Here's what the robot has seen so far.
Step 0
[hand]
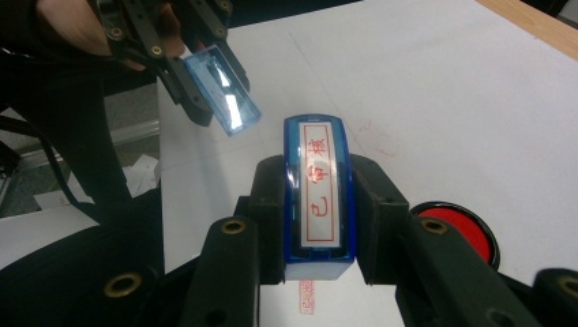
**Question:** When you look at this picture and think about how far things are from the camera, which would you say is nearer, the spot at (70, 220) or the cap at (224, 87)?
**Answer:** the cap at (224, 87)

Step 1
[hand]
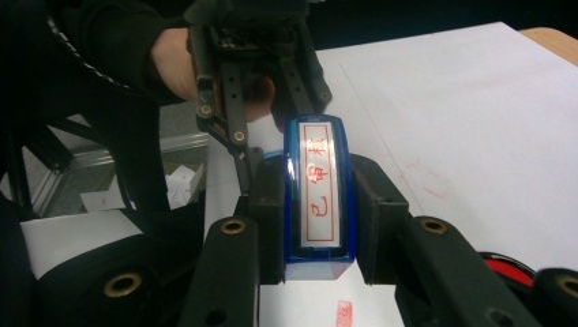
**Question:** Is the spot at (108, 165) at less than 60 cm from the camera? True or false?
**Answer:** false

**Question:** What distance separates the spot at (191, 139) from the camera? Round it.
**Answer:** 133 cm

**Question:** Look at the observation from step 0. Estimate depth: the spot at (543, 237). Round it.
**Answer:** 23 cm

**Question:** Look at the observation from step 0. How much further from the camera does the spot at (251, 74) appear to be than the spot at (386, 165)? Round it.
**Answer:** 10 cm

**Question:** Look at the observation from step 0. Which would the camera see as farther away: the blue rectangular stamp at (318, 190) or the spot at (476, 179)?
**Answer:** the spot at (476, 179)

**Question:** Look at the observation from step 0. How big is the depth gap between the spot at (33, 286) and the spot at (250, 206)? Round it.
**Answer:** 15 cm

